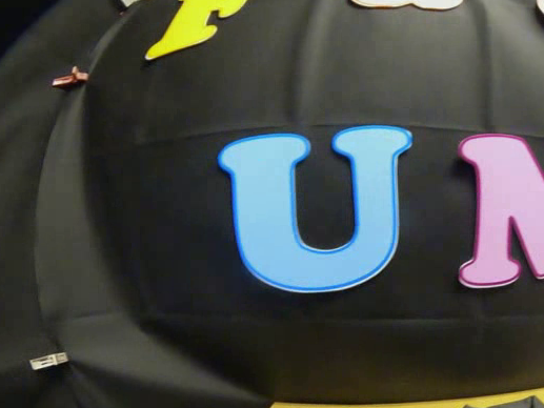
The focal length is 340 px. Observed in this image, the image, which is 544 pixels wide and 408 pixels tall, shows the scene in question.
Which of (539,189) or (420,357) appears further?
(420,357)

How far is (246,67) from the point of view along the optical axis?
2.106ft

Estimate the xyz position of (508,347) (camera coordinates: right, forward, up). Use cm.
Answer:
(44.8, 47.8, -31.7)

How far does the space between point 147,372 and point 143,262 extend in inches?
10.88

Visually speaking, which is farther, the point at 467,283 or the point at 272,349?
the point at 272,349

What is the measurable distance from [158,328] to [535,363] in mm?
846

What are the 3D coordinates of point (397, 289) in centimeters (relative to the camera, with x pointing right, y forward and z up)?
(22.1, 55.2, -17.4)

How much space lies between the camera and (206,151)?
650 millimetres

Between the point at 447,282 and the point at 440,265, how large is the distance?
4.0 centimetres

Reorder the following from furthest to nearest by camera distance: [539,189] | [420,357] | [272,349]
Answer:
[272,349], [420,357], [539,189]

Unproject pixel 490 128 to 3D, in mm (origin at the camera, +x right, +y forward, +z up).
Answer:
(368, 504, 175)

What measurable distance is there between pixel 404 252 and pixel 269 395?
1.601 feet

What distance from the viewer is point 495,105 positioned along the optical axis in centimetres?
50.5

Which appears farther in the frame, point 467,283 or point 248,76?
point 248,76

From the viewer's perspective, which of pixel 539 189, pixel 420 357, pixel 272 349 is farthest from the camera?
pixel 272 349

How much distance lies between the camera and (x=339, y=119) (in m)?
0.587

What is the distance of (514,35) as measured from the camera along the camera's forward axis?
1.634ft

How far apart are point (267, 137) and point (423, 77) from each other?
307 millimetres

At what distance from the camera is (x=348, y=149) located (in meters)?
0.573

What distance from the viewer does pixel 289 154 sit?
599 mm

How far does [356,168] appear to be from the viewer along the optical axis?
56.7 cm

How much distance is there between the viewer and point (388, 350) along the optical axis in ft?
1.844

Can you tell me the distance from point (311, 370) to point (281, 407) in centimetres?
17.0
